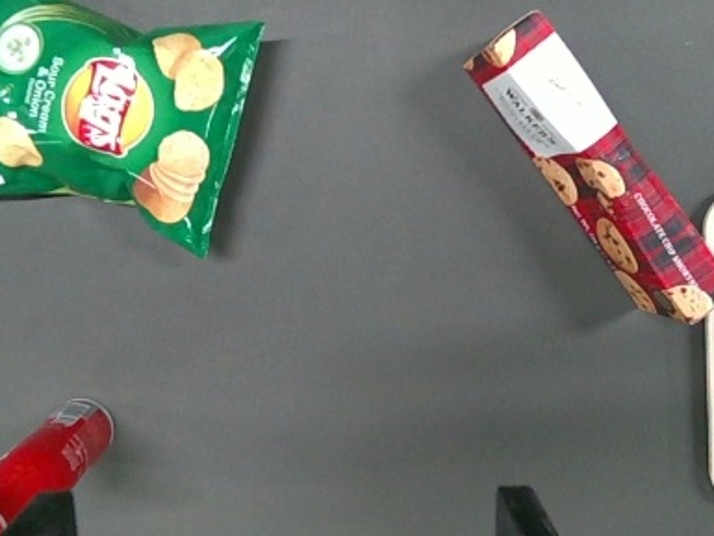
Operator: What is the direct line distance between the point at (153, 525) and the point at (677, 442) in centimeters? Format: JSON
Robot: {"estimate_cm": 44.4}
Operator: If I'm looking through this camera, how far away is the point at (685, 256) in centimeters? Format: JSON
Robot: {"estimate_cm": 48.7}
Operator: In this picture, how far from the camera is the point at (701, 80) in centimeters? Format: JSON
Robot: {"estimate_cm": 55.9}
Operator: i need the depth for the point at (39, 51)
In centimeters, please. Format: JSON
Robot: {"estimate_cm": 48.5}
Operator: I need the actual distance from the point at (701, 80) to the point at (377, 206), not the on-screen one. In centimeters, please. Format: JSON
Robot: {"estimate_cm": 26.8}
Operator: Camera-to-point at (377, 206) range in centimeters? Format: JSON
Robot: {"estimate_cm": 57.0}
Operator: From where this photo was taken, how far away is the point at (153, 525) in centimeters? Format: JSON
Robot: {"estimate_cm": 60.6}
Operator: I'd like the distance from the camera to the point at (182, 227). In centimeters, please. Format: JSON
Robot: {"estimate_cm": 52.0}
